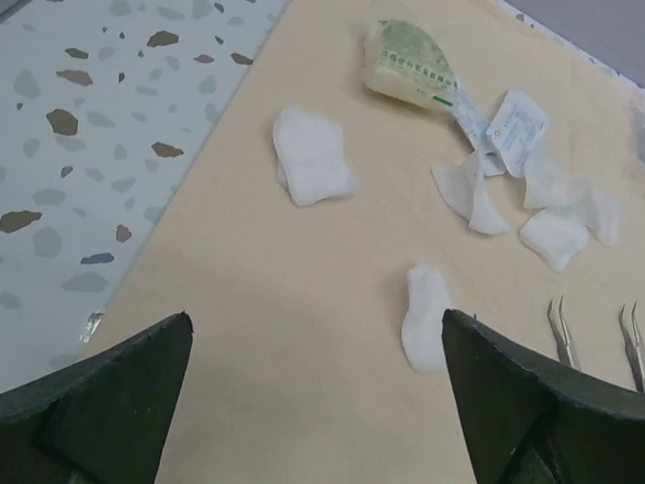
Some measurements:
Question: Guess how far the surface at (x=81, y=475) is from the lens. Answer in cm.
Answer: Its depth is about 8.5 centimeters.

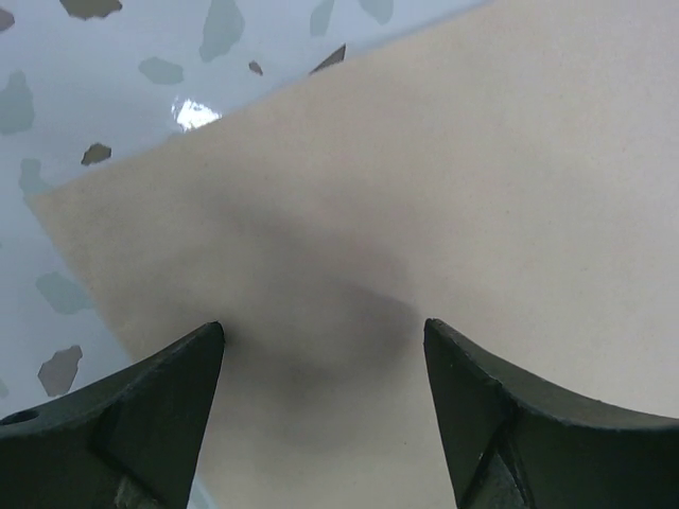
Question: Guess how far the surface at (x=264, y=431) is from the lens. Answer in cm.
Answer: Its depth is about 15.9 centimeters.

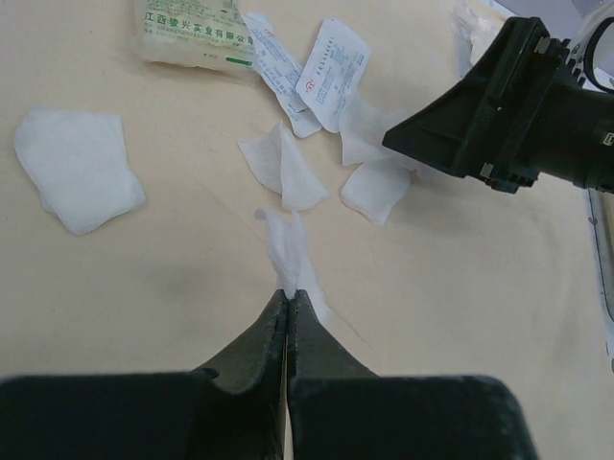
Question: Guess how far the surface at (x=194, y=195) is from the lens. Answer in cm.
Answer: Its depth is about 25.8 centimeters.

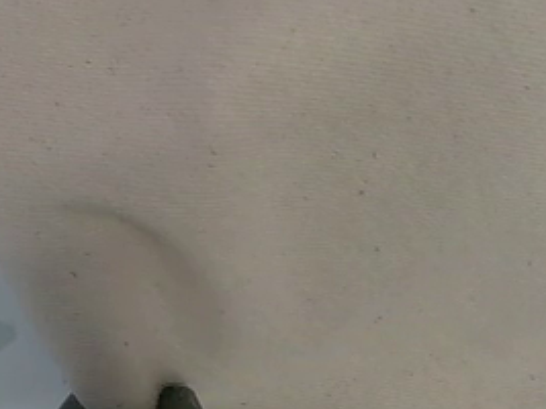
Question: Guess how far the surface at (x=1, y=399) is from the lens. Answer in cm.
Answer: Its depth is about 16.7 centimeters.

